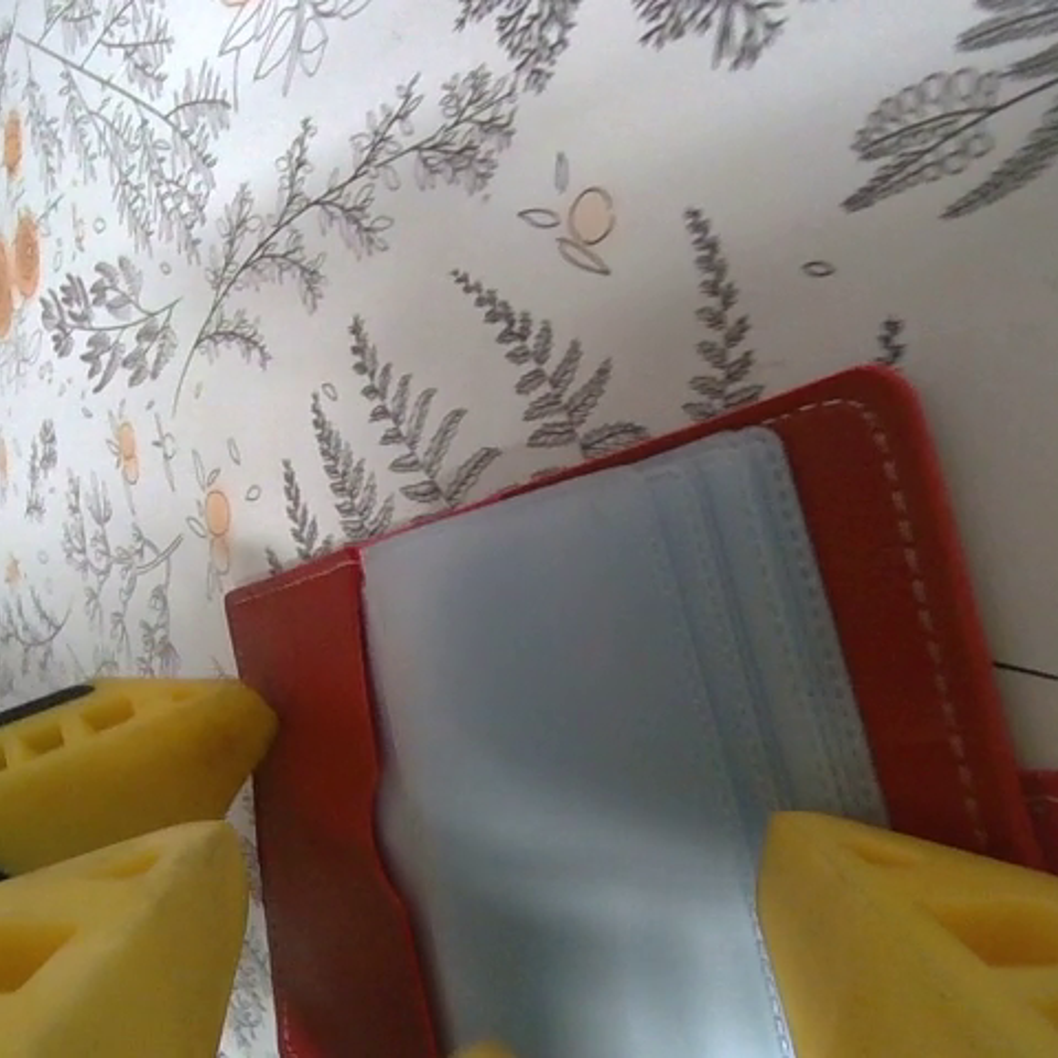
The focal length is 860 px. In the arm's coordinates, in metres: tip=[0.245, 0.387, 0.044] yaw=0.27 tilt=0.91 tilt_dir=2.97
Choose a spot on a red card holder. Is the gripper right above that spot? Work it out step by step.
Red card holder: at (344, 959)
Where the gripper would land: (610, 812)
Offset right in the image ≈ -0.074 m
Offset up in the image ≈ -0.056 m
Image right, in the arm's axes = (cos(yaw), sin(yaw)) = (cos(0.27), sin(0.27)) = (0.964, 0.267)
Image up, in the arm's axes = (-sin(yaw), cos(yaw)) = (-0.267, 0.964)
Move = offset right × image right + offset up × image up = -0.074 × (0.964, 0.267) + (-0.056) × (-0.267, 0.964) = (-0.056, -0.074) m
New position = tip + move = (0.245, 0.387) + (-0.056, -0.074) = (0.189, 0.313) m
Distance to move = √((-0.056)² + (-0.074)²) = 0.093 m
Lined up (within 0.02 m)? 0.093 ≥ 0.02, so no
